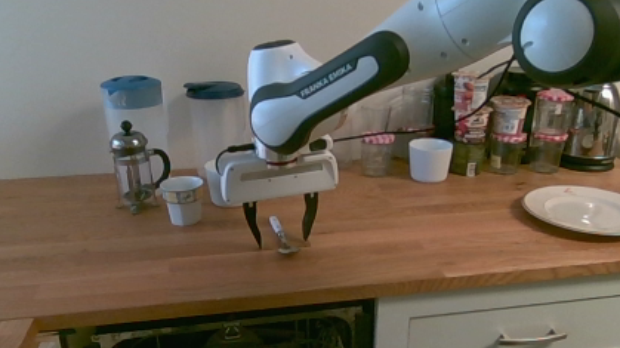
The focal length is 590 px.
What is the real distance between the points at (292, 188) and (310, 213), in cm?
6.6
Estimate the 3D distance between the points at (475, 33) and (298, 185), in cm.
43.0
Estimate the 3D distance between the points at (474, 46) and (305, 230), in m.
0.482
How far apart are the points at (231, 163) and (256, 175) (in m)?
0.048
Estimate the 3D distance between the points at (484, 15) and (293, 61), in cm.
31.6
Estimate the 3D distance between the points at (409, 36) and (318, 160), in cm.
33.8
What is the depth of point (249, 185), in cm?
98.1
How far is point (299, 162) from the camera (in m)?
0.985
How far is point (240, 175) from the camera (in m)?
0.971
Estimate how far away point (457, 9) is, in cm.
65.8
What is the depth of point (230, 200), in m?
0.983
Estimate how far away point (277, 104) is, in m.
0.786
